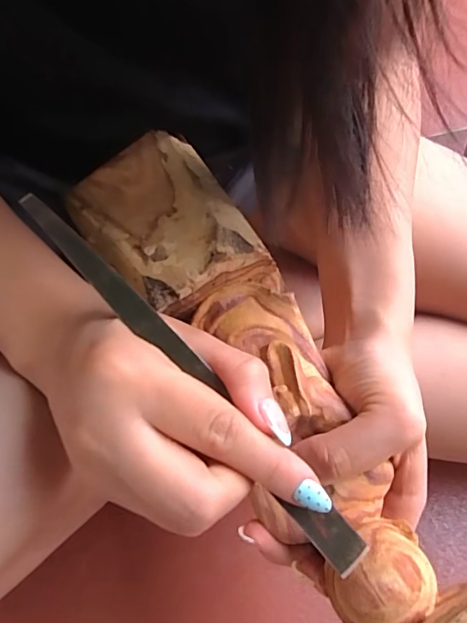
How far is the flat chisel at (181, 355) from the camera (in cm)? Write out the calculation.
Endpoints: (26, 193), (357, 563)
True size ≈ 19.5 cm
Size in the image = √((357 - 26)² + (563 - 193)²) = 496 px
Focal length ≈ 460 px
Distance = focal length × true size / size in the image = 460 × 19.5 / 496 = 18.1 cm
